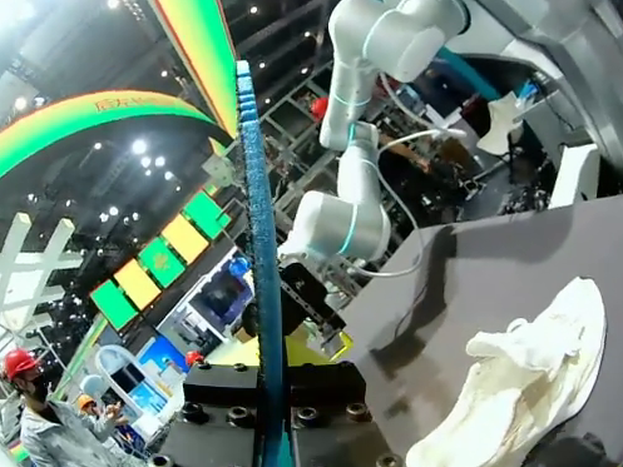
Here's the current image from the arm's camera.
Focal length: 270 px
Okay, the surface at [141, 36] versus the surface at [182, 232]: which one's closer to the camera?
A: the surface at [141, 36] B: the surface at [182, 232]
A
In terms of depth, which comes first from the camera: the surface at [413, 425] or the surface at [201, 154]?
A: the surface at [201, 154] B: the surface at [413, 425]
B
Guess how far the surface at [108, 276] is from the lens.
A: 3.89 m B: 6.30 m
B
